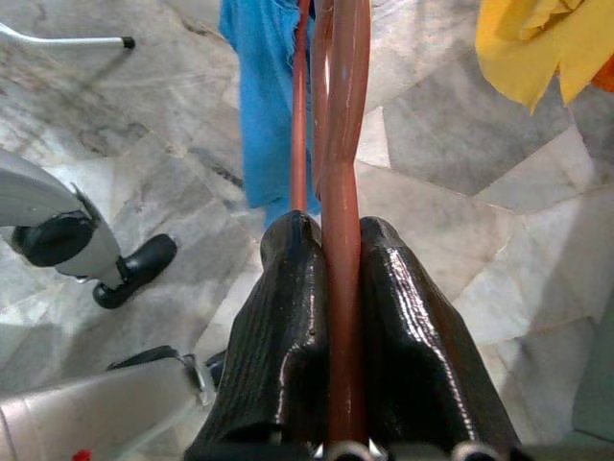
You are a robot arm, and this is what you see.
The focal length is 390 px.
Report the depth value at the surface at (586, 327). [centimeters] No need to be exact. 79 cm.
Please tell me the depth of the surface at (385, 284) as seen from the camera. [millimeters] 67 mm.
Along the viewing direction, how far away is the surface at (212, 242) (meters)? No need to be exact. 0.80 m.
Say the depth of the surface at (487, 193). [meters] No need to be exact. 0.85 m.
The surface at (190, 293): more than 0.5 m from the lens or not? Yep.
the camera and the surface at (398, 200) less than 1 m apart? Yep.
